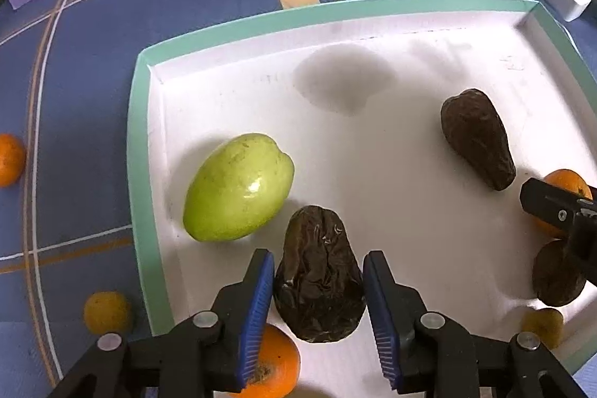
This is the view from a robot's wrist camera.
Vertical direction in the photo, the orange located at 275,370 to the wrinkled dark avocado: up.
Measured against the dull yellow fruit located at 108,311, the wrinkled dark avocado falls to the right in the image.
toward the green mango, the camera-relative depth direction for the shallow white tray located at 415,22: closer
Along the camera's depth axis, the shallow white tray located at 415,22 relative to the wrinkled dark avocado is farther.
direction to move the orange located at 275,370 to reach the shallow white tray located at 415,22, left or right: right
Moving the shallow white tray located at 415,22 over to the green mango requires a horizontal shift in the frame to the left.
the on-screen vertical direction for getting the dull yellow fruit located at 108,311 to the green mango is up
